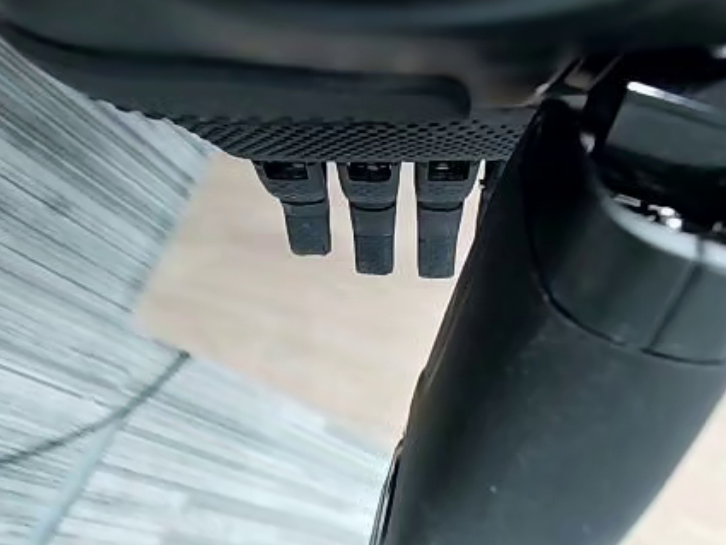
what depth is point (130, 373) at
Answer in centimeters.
71.9 centimeters.
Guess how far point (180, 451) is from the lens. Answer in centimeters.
79.0 centimeters.
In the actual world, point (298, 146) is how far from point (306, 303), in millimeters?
333 millimeters.
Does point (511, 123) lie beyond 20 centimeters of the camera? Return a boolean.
False
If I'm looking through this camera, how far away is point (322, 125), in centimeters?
8.4 centimeters.
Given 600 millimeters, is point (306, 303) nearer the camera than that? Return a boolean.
True
